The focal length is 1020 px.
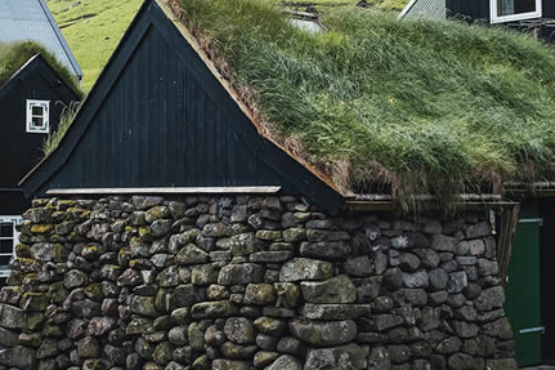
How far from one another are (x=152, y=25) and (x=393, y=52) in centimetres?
387

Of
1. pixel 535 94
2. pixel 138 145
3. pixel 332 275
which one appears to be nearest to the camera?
pixel 332 275

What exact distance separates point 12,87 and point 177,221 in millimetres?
10658

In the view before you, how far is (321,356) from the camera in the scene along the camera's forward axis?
1178 cm

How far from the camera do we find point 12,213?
75.8ft

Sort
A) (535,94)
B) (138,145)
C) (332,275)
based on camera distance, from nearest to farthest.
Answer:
(332,275), (138,145), (535,94)

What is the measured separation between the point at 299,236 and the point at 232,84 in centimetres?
253

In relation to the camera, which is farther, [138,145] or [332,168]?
[138,145]

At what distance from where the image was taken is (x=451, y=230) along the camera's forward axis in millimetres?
13415

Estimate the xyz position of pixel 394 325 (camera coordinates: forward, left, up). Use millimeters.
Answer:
(12381, -1368, -1647)

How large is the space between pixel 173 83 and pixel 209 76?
0.91 metres

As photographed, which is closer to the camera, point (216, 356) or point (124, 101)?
point (216, 356)

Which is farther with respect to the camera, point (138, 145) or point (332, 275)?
point (138, 145)

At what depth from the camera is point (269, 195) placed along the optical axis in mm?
12549

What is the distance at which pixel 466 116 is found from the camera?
588 inches

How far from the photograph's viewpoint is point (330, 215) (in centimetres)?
1205

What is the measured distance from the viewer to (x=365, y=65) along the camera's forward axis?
15.3m

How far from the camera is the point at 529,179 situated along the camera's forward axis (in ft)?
49.3

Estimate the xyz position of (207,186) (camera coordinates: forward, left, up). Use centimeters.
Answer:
(1356, 92, -2)

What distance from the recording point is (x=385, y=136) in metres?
13.0

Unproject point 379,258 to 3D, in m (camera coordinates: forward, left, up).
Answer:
(12.36, -1.19, -0.86)

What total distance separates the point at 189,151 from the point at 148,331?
8.20 feet

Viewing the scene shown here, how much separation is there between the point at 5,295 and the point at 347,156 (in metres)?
6.45
